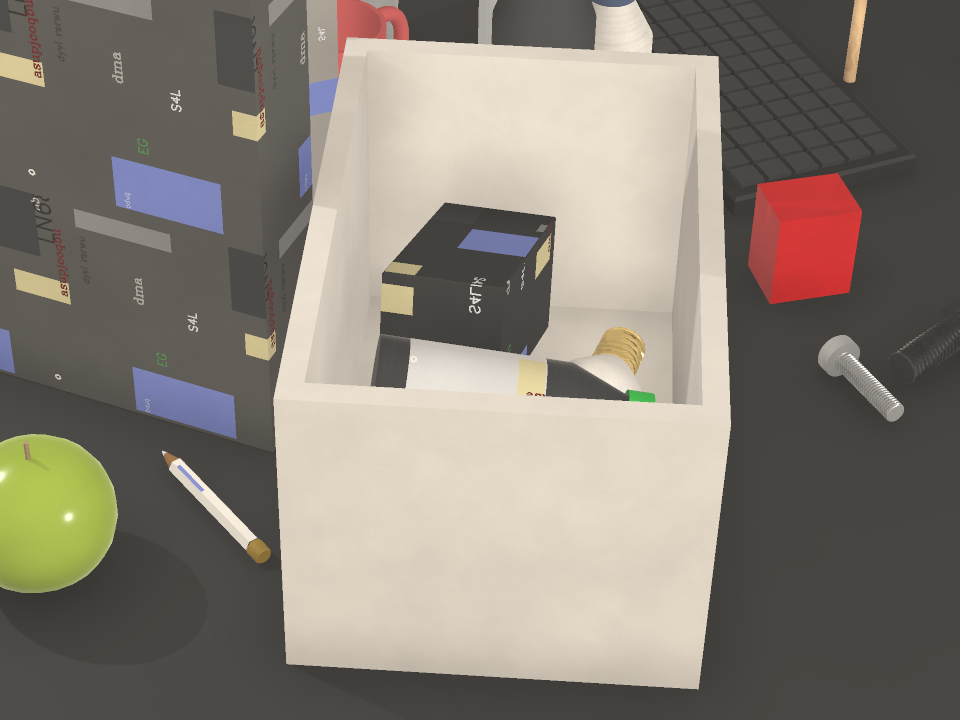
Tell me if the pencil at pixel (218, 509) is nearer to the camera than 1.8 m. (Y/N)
Y
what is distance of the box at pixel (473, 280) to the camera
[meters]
1.15
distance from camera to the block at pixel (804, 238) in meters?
1.30
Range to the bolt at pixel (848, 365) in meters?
1.26
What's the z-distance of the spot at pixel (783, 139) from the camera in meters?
1.43
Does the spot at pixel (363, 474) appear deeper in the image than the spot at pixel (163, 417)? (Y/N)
N
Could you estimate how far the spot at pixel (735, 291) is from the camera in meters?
1.34
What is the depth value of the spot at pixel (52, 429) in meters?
1.23
